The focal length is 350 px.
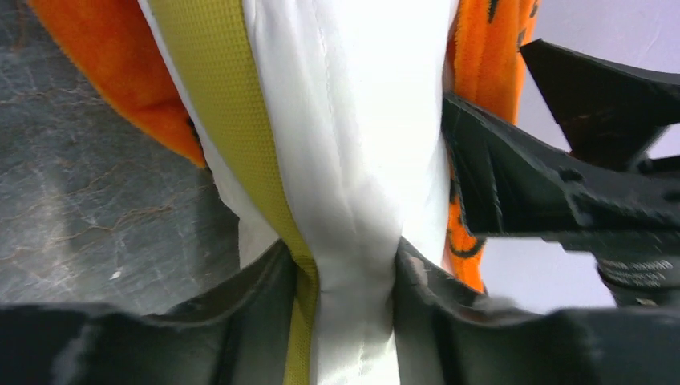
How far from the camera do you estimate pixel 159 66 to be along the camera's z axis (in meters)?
0.14

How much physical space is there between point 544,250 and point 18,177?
0.85 m

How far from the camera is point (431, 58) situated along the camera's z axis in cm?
14.9

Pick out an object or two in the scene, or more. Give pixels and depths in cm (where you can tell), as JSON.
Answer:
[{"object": "white fabric", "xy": [352, 160], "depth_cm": 10.9}, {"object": "yellow-green band", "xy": [224, 103]}]

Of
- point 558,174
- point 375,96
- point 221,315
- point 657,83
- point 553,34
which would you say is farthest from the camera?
point 553,34

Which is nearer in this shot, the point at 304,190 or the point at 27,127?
the point at 304,190

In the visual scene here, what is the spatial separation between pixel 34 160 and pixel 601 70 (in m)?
0.28

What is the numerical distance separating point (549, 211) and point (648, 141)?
10.0cm

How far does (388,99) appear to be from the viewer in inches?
4.91

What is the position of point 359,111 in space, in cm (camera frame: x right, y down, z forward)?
(0.5, -2.6, 11.1)

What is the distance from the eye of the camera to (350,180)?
0.11 m

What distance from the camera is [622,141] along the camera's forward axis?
208 mm

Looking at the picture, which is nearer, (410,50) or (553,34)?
(410,50)

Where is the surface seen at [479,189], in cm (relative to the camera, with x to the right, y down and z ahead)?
(7.2, -0.2, 18.5)

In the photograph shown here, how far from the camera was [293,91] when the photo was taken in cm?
9.4

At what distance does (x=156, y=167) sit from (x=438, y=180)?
0.15 meters

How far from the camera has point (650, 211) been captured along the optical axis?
0.12 meters

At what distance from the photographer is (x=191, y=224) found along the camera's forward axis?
0.661 ft
